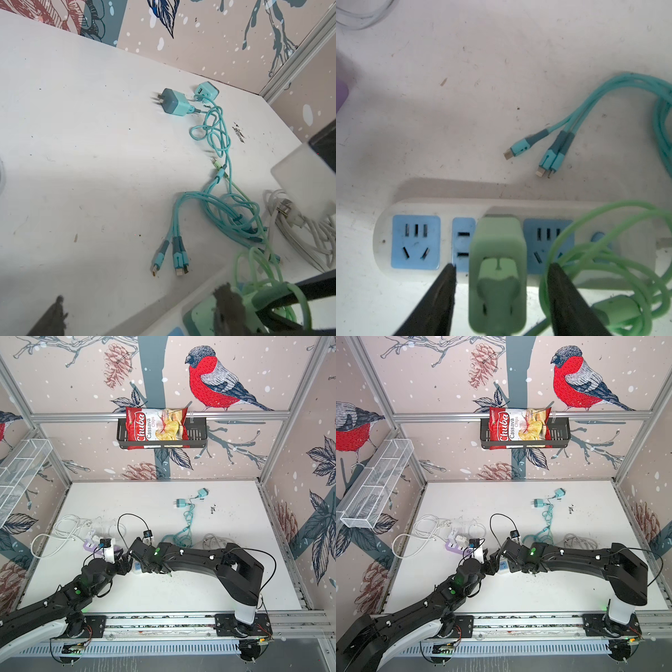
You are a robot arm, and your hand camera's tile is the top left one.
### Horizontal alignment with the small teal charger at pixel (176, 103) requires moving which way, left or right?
right

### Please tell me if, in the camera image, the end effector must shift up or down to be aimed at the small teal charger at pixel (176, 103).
up

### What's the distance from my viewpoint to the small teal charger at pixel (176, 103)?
41.6 centimeters

